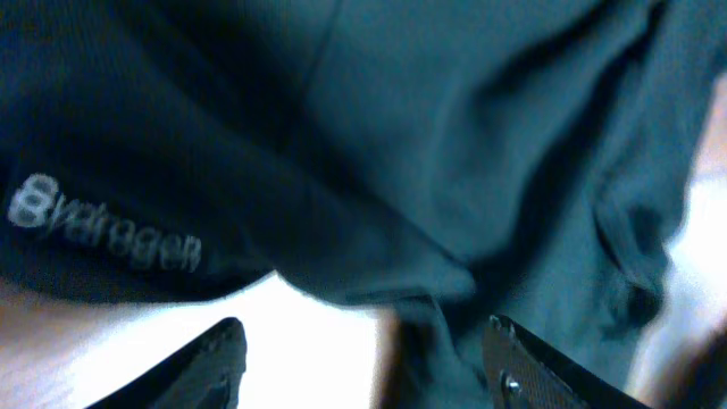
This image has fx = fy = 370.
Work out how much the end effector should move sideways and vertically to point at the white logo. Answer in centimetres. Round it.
8 to the left and 3 up
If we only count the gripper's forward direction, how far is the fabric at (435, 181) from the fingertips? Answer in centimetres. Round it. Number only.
8
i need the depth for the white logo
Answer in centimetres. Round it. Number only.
9
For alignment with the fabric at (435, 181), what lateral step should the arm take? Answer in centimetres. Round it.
3 to the right
